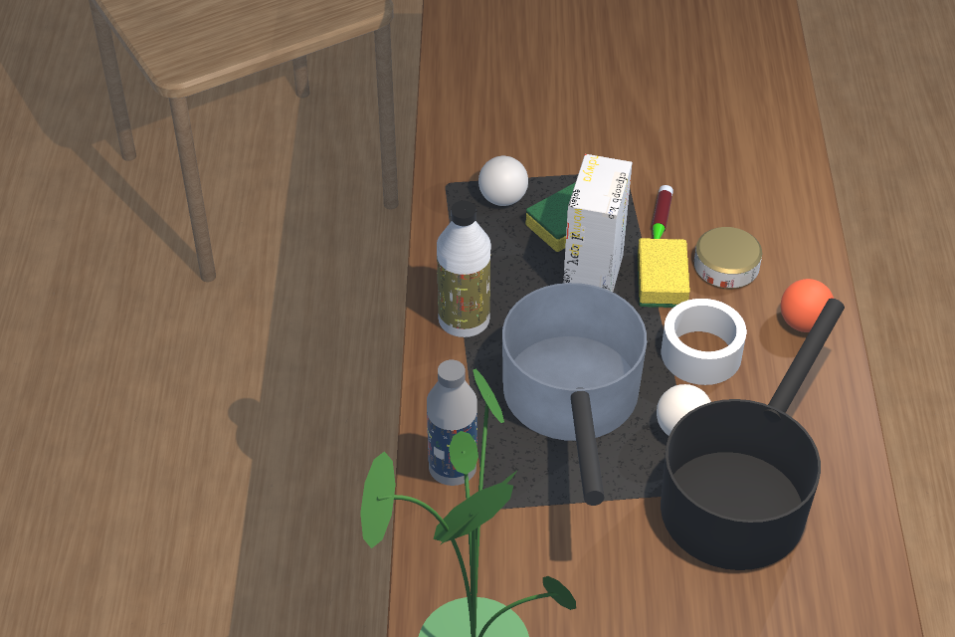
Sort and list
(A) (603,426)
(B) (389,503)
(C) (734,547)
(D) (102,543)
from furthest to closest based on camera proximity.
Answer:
(D) (102,543)
(A) (603,426)
(C) (734,547)
(B) (389,503)

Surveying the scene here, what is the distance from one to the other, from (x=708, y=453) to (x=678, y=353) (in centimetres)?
13.1

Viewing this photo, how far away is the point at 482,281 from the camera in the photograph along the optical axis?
1.969 m

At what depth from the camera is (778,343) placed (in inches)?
79.69

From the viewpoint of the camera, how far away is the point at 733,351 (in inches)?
76.79

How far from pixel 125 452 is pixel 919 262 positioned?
1473mm

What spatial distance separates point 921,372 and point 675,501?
1.190 m

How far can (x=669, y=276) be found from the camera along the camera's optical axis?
2.059m

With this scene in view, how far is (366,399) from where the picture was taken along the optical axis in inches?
109.35

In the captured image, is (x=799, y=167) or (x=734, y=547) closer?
(x=734, y=547)

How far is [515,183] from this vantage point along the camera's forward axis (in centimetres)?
214.5

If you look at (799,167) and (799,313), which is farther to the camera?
(799,167)

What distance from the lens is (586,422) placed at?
1804 mm

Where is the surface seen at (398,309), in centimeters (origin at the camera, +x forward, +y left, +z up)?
(292.0, 14.2, 1.7)

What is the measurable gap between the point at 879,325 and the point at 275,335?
1.077 meters

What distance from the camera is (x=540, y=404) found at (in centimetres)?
188.4

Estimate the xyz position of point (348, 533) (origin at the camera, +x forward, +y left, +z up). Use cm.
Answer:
(259.0, 20.6, -34.4)
